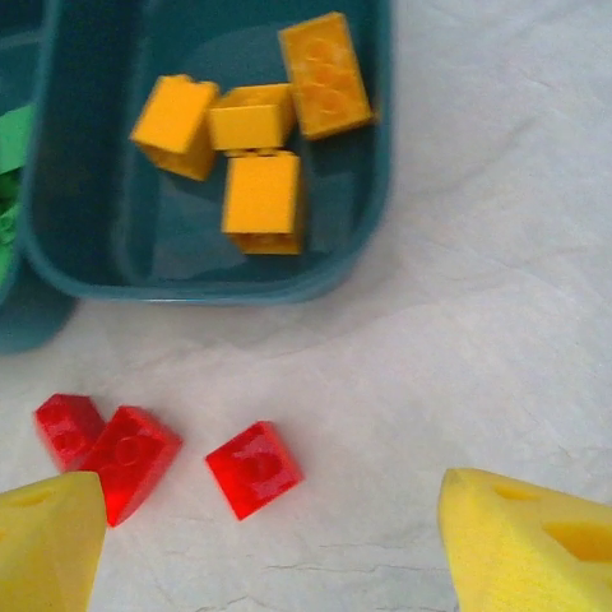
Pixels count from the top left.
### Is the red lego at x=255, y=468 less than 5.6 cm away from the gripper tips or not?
No.

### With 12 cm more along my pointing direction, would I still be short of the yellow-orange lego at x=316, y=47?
Yes.

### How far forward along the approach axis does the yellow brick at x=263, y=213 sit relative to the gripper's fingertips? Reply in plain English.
About 15.8 cm, forward only.

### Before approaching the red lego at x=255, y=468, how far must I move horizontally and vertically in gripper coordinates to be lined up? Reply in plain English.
To line the gripper up with the red lego at x=255, y=468 in its own frame, it should move 0.5 cm to the left and 8.7 cm down.

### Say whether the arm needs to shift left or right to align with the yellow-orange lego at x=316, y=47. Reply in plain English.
Should be right.

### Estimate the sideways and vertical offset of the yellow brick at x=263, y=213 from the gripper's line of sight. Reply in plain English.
Needs 0.2 cm to the left and 1.0 cm up to point at the yellow brick at x=263, y=213.

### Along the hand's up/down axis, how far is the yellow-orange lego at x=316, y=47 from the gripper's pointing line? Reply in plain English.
The yellow-orange lego at x=316, y=47 is 7.9 cm up.

